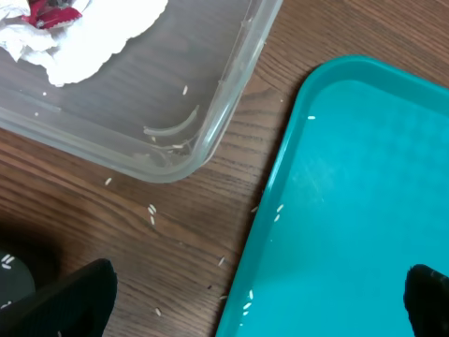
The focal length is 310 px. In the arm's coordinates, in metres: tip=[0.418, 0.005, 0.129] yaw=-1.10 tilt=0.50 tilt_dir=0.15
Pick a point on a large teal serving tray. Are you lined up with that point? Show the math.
Large teal serving tray: at (411, 168)
Going straight down, the gripper lands at: (230, 216)
Offset right in the image ≈ 0.148 m
Offset up in the image ≈ 0.038 m
Image right, in the arm's axes = (cos(yaw), sin(yaw)) = (cos(-1.10), sin(-1.10)) = (0.454, -0.891)
Image up, in the arm's axes = (-sin(yaw), cos(yaw)) = (0.891, 0.454)
Move = offset right × image right + offset up × image up = 0.148 × (0.454, -0.891) + 0.038 × (0.891, 0.454) = (0.101, -0.115) m
New position = tip + move = (0.418, 0.005) + (0.101, -0.115) = (0.519, -0.110) m
Length of the move = √(0.101² + (-0.115)²) = 0.153 m
Lined up (within 0.02 m)? 0.153 ≥ 0.02, so no
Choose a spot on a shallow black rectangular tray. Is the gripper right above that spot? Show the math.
Shallow black rectangular tray: at (0, 280)
Going straight down, the gripper lands at: (230, 216)
Offset right in the image ≈ -0.152 m
Offset up in the image ≈ -0.038 m
Image right, in the arm's axes = (cos(yaw), sin(yaw)) = (cos(-1.10), sin(-1.10)) = (0.454, -0.891)
Image up, in the arm's axes = (-sin(yaw), cos(yaw)) = (0.891, 0.454)
Move = offset right × image right + offset up × image up = -0.152 × (0.454, -0.891) + (-0.038) × (0.891, 0.454) = (-0.103, 0.118) m
New position = tip + move = (0.418, 0.005) + (-0.103, 0.118) = (0.315, 0.123) m
Length of the move = √((-0.103)² + 0.118²) = 0.157 m
Lined up (within 0.02 m)? 0.157 ≥ 0.02, so no
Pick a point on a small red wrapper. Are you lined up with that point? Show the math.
Small red wrapper: at (50, 14)
Going straight down, the gripper lands at: (230, 216)
Offset right in the image ≈ -0.112 m
Offset up in the image ≈ 0.129 m
Image right, in the arm's axes = (cos(yaw), sin(yaw)) = (cos(-1.10), sin(-1.10)) = (0.454, -0.891)
Image up, in the arm's axes = (-sin(yaw), cos(yaw)) = (0.891, 0.454)
Move = offset right × image right + offset up × image up = -0.112 × (0.454, -0.891) + 0.129 × (0.891, 0.454) = (0.064, 0.158) m
New position = tip + move = (0.418, 0.005) + (0.064, 0.158) = (0.482, 0.163) m
Length of the move = √(0.064² + 0.158²) = 0.170 m
Lined up (within 0.02 m)? 0.170 ≥ 0.02, so no
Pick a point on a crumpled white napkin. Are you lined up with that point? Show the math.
Crumpled white napkin: at (102, 42)
Going straight down, the gripper lands at: (230, 216)
Offset right in the image ≈ -0.086 m
Offset up in the image ≈ 0.118 m
Image right, in the arm's axes = (cos(yaw), sin(yaw)) = (cos(-1.10), sin(-1.10)) = (0.454, -0.891)
Image up, in the arm's axes = (-sin(yaw), cos(yaw)) = (0.891, 0.454)
Move = offset right × image right + offset up × image up = -0.086 × (0.454, -0.891) + 0.118 × (0.891, 0.454) = (0.066, 0.130) m
New position = tip + move = (0.418, 0.005) + (0.066, 0.130) = (0.484, 0.135) m
Length of the move = √(0.066² + 0.130²) = 0.146 m
Lined up (within 0.02 m)? 0.146 ≥ 0.02, so no
